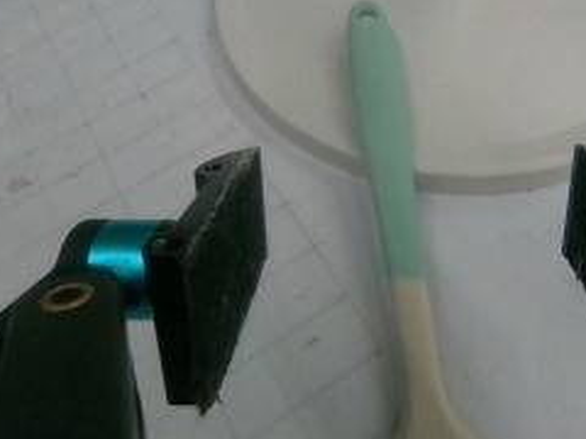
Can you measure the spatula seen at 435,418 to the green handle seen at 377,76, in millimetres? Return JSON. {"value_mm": 107}
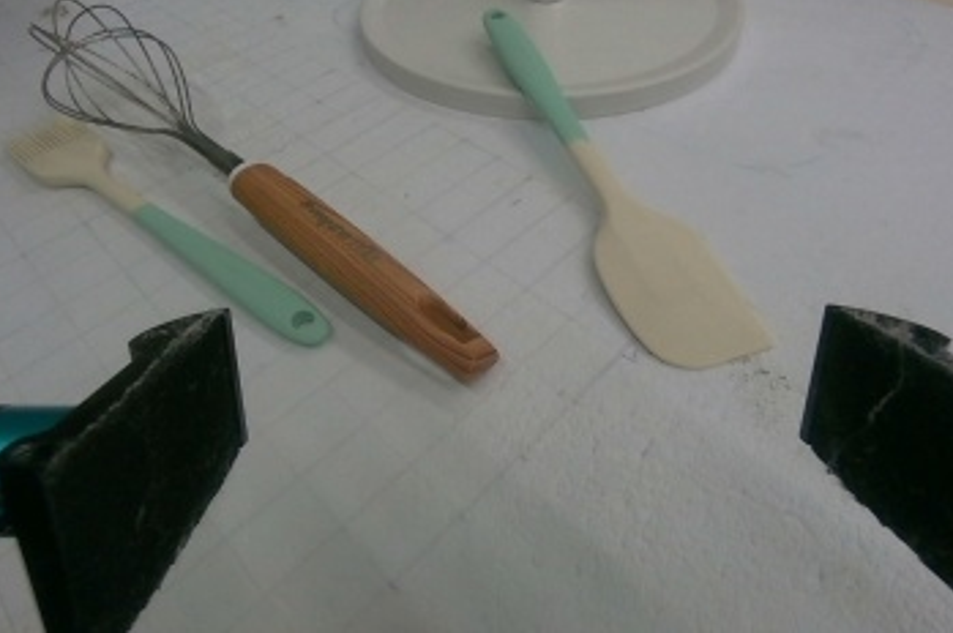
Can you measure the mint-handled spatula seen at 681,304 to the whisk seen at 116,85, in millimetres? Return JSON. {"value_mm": 304}
